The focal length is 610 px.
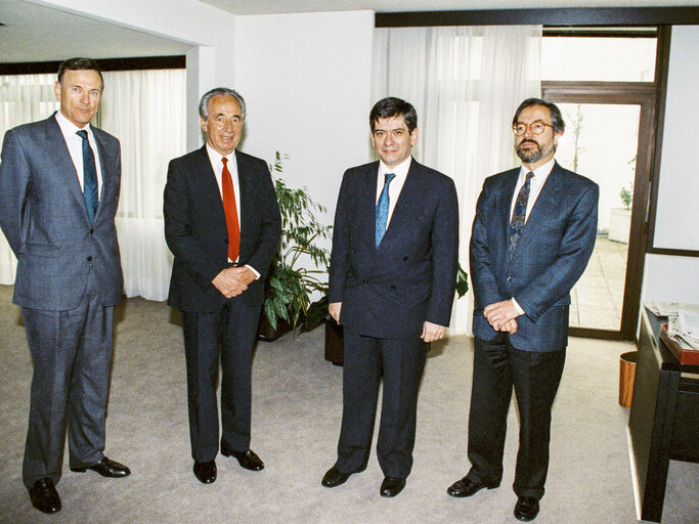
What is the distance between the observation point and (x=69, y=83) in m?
2.48

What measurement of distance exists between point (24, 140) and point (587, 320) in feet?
15.8

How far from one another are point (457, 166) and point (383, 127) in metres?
2.97

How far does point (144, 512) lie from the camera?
2.60 m

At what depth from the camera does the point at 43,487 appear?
2615 mm

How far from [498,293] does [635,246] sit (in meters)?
3.37

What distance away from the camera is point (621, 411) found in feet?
12.8

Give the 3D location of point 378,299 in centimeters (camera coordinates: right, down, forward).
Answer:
(12, 16, 258)

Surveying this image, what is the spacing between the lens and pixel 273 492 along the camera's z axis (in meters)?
2.79

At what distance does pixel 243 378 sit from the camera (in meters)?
2.87

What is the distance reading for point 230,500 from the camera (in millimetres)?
2705

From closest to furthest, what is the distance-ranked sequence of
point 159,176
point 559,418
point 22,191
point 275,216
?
point 22,191 → point 275,216 → point 559,418 → point 159,176

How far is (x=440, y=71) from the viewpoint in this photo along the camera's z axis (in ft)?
17.4

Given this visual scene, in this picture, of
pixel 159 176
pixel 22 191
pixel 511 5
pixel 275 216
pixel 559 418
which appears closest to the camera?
pixel 22 191

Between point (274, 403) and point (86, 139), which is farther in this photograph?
point (274, 403)

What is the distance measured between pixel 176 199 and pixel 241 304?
1.79ft

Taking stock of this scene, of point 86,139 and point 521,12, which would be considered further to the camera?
point 521,12

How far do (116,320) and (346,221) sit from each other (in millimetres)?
3708

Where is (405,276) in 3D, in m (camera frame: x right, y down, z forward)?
(0.24, 0.06, 2.57)

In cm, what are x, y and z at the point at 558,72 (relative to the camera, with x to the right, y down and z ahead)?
(181, -164, 530)

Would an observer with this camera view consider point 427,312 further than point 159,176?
No

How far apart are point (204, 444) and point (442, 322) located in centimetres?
123

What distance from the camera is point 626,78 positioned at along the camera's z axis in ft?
17.0
